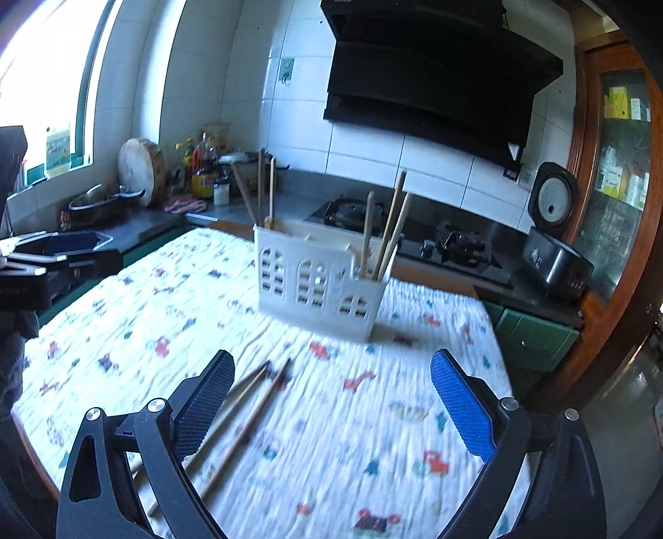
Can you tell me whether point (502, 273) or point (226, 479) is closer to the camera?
point (226, 479)

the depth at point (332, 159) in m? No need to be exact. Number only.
1.10

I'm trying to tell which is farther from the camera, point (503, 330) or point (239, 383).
point (503, 330)

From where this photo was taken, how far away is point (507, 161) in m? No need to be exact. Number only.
0.81

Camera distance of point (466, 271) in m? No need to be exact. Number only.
0.72

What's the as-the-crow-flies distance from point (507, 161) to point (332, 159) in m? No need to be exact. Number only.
0.81

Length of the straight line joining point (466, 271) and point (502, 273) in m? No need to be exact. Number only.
0.19

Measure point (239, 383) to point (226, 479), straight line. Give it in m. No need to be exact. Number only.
0.12

